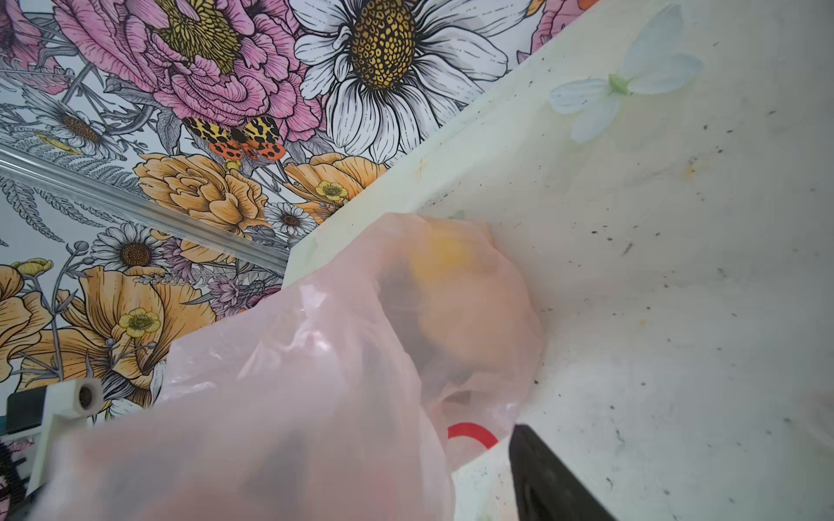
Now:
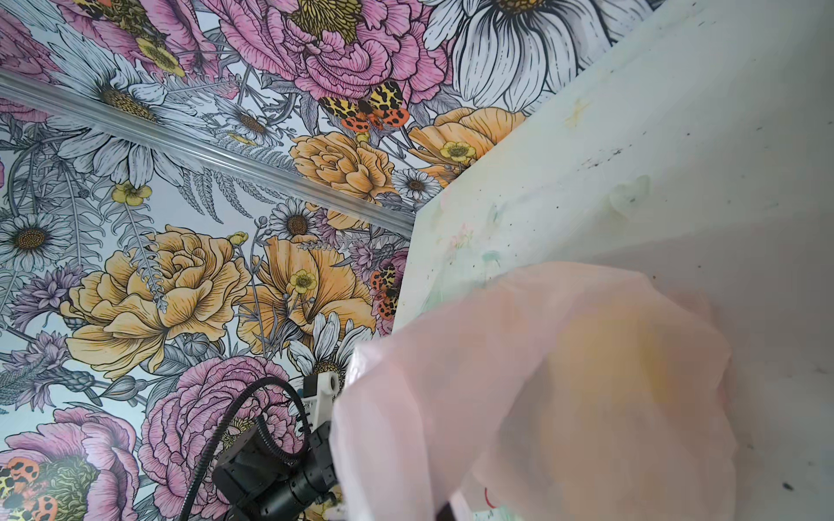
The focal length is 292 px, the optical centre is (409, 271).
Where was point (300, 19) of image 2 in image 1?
[170, 37]
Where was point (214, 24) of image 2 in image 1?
[44, 9]
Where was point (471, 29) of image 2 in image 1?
[341, 91]
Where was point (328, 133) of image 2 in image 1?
[191, 155]
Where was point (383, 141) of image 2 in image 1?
[257, 172]
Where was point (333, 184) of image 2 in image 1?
[192, 212]
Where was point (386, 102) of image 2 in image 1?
[262, 135]
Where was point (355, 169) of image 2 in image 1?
[221, 198]
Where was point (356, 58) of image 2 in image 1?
[232, 88]
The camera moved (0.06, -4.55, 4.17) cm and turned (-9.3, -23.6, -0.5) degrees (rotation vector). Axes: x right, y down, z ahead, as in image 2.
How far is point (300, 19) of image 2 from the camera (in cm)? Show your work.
Match in image 1: (170, 37)
Lens distortion: small, but non-square pixels can throw off triangulation
Depth by eye: about 36.7 cm
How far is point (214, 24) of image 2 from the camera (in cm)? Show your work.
Match in image 1: (44, 9)
Lens distortion: small, but non-square pixels can throw off triangulation
Depth by eye: about 40.1 cm
